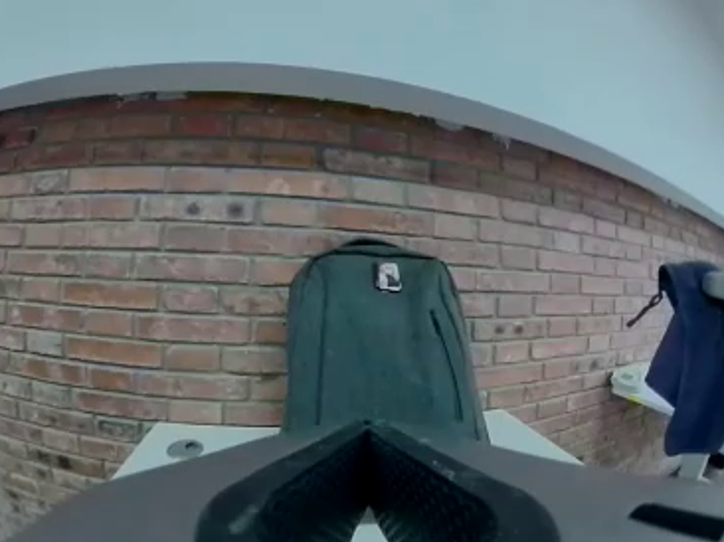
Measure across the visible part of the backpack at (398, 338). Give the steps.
Real span ≈ 26.8 cm
Edges: (287, 333), (467, 342)
Span in pixels = √((467 − 287)² + (342 − 333)²) = 180 px
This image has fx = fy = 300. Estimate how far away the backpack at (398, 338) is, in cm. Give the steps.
Depth = focal length × real span ÷ span in pixels = 300 × 26.8 ÷ 180 = 44.7 cm
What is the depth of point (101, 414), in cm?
49.0
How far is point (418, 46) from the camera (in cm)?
45.1
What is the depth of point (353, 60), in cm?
43.2
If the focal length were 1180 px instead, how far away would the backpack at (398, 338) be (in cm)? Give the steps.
Depth = focal length × real span ÷ span in pixels = 1180 × 26.8 ÷ 180 = 175.7 cm
